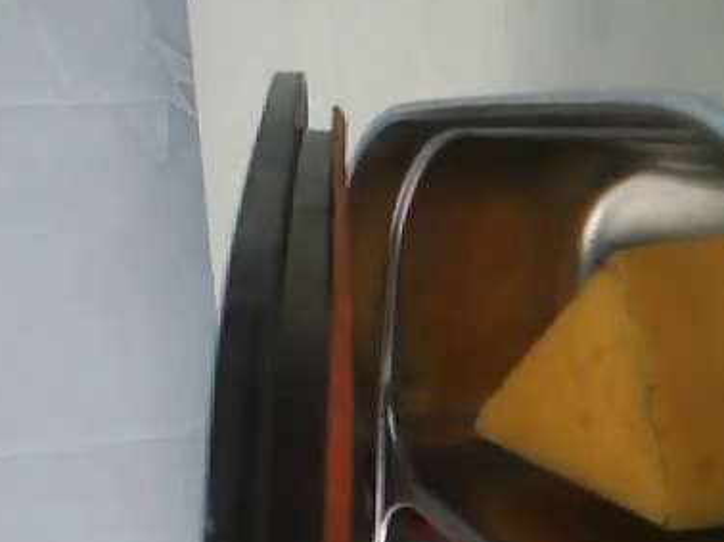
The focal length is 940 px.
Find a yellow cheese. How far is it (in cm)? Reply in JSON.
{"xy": [675, 391], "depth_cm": 16.2}
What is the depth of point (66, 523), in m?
0.663
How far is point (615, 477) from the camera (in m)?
0.171
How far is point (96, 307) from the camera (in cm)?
67.4
